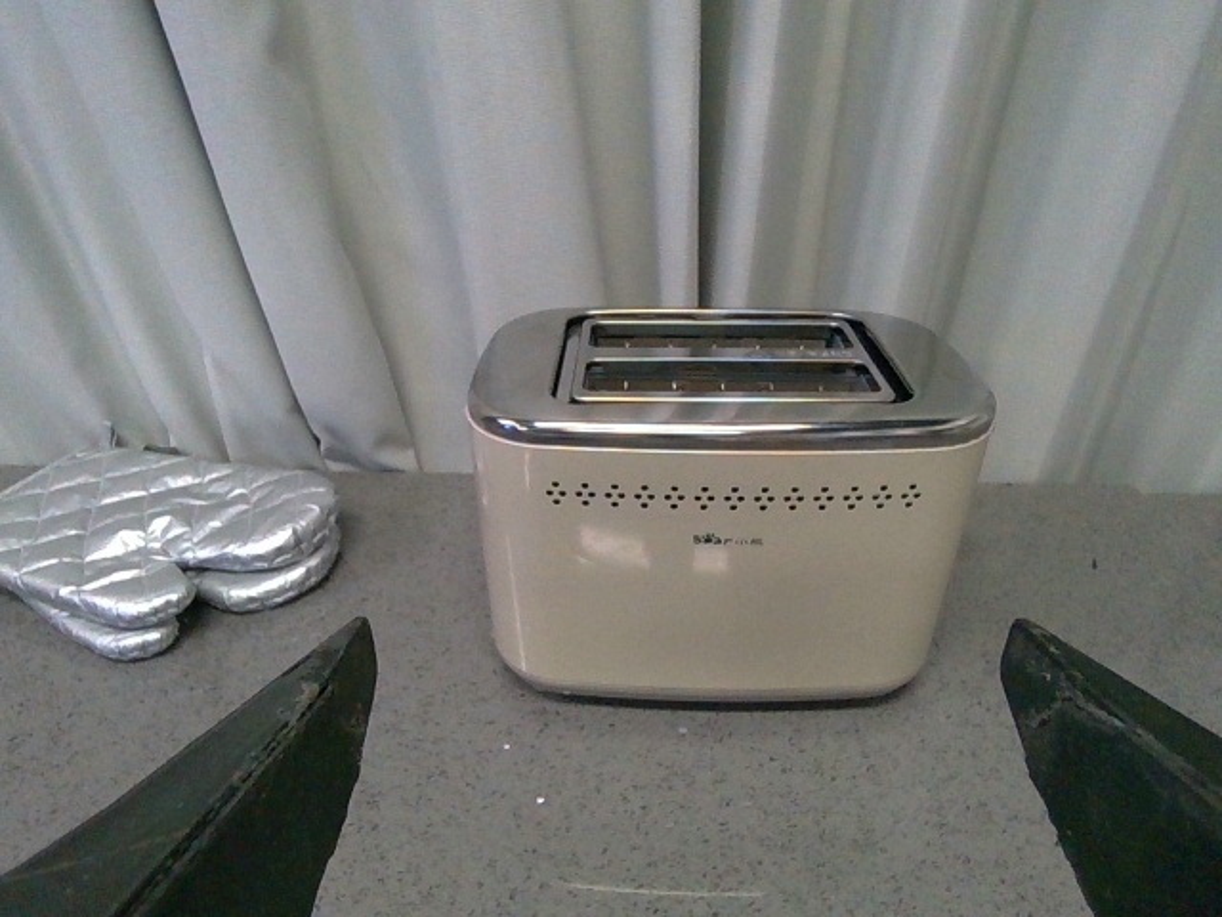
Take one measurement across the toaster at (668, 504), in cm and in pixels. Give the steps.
Physical size ≈ 22.9 cm
Edges: (480, 501), (967, 510)
Size in pixels = sqrt((967 - 480)^2 + (510 - 501)^2) = 487 px
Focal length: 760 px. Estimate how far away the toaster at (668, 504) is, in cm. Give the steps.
Distance = focal length * physical size / size in pixels = 760 * 22.9 / 487 = 35.7 cm
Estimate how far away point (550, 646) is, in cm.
39.8
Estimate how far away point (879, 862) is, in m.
0.34
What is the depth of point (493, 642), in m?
0.47
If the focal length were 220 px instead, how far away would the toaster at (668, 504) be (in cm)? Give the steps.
Distance = focal length * physical size / size in pixels = 220 * 22.9 / 487 = 10.3 cm
